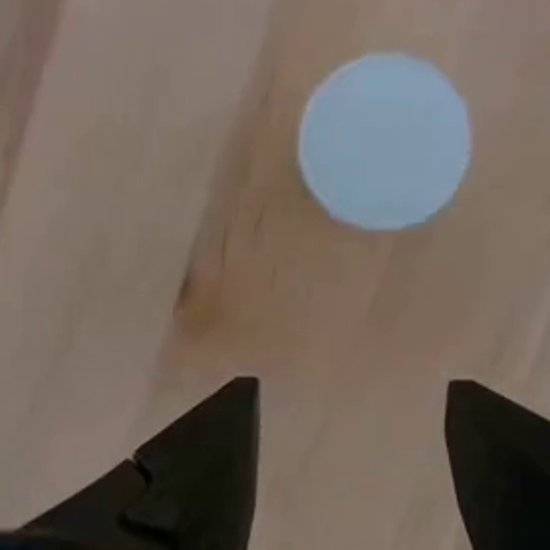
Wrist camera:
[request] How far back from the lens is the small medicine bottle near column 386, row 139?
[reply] Its depth is about 10 cm.
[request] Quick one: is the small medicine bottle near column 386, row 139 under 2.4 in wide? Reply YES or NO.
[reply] YES
